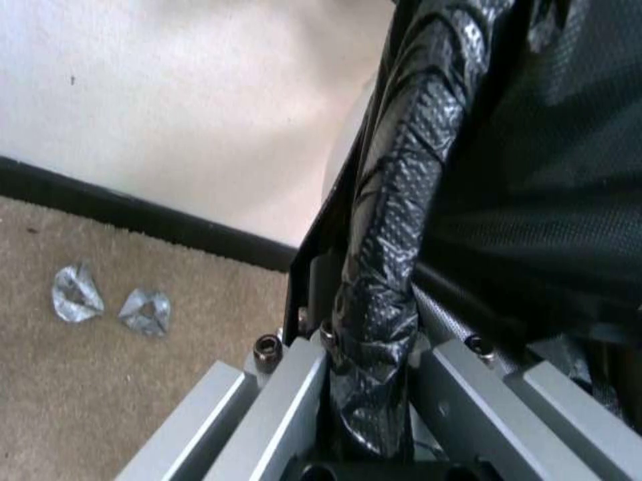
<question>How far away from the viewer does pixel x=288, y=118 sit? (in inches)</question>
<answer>14.5 in</answer>
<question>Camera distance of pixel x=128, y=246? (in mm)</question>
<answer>450 mm</answer>
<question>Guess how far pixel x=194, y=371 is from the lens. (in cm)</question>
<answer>44.1 cm</answer>
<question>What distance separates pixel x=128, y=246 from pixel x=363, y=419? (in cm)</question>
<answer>46.9 cm</answer>
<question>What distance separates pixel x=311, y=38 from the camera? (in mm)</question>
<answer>312 mm</answer>
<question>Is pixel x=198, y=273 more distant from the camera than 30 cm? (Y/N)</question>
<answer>Y</answer>
